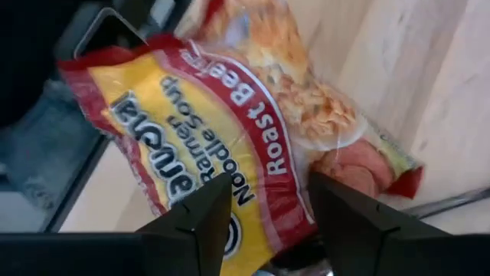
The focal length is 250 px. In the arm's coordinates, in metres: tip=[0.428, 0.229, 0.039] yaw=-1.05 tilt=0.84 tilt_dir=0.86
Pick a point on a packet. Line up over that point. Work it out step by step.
Packet: at (222, 131)
Going straight down, the gripper lands at: (270, 180)
Gap right in the image ~ -0.015 m
Gap up in the image ~ 0.018 m
Image right, in the arm's axes = (cos(yaw), sin(yaw)) = (cos(-1.05), sin(-1.05)) = (0.498, -0.867)
Image up, in the arm's axes = (-sin(yaw), cos(yaw)) = (0.867, 0.498)
Move = gap right * image right + gap up * image up = -0.015 * (0.498, -0.867) + 0.018 * (0.867, 0.498) = (0.008, 0.022) m
Goal = tip + move = (0.428, 0.229) + (0.008, 0.022) = (0.436, 0.251) m
Length of the move = sqrt(0.008**2 + 0.022**2) = 0.023 m
Lined up already (within 0.02 m)? 0.023 >= 0.02, so no
